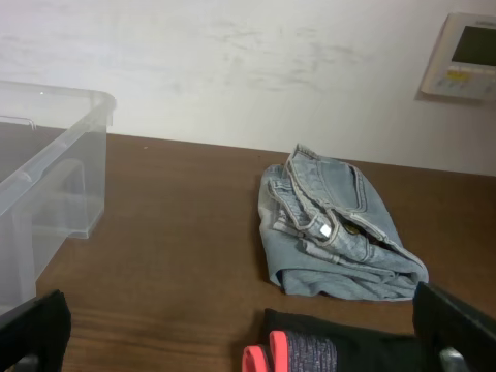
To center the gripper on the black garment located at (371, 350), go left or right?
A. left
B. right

B

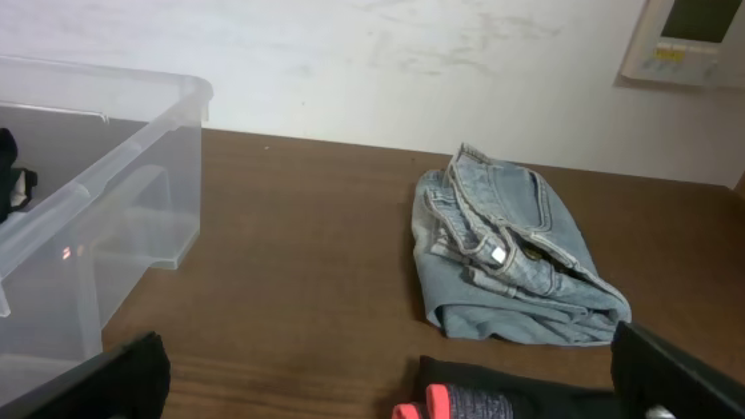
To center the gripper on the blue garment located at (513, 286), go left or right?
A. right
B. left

A

